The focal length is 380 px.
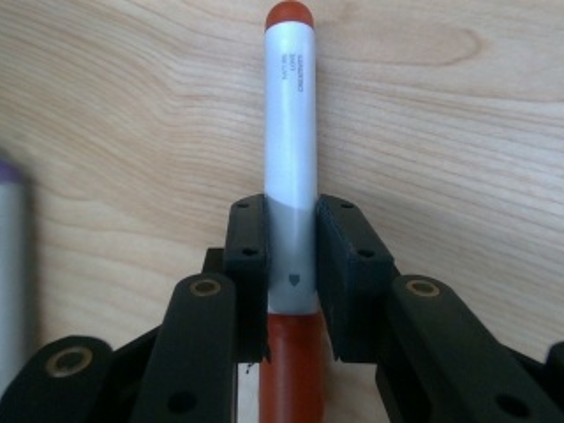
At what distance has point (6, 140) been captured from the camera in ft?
0.48

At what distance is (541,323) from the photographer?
0.365 feet

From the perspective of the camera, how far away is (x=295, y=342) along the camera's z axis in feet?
0.30

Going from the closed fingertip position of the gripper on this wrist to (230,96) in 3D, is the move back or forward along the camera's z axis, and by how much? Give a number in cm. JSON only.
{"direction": "forward", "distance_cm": 2.2}

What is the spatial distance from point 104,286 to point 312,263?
0.08 m

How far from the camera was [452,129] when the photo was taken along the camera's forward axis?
0.399 feet

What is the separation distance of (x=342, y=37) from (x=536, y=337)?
10.8 centimetres

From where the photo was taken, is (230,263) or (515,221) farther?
(515,221)

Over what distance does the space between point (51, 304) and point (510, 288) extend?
0.15m

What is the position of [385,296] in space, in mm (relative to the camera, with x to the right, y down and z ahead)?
(20, 16, 75)

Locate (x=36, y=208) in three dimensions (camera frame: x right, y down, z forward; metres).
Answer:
(-0.096, -0.001, 0.141)

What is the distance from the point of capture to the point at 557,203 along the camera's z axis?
11.5cm

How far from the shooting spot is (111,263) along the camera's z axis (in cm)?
13.3

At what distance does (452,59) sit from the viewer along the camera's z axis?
0.12 metres

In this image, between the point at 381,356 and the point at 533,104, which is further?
the point at 533,104

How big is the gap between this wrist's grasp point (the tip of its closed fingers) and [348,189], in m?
0.03

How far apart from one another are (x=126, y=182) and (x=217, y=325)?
0.308ft

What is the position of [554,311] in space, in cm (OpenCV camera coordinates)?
(7.5, 2.8, 11.1)

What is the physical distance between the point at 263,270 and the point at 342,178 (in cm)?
5.9

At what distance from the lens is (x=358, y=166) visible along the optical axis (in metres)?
0.12

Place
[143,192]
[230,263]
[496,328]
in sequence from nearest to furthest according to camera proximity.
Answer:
[230,263] → [496,328] → [143,192]

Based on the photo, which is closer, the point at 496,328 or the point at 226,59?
the point at 496,328

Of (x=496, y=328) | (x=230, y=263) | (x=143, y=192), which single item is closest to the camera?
(x=230, y=263)

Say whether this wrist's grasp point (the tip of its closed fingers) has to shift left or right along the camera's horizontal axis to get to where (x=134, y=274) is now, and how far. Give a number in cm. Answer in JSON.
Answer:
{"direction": "left", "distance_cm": 5.2}

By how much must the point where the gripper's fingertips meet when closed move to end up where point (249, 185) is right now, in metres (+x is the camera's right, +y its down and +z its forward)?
(-0.011, -0.015, 0.017)

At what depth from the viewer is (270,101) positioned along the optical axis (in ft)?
0.33
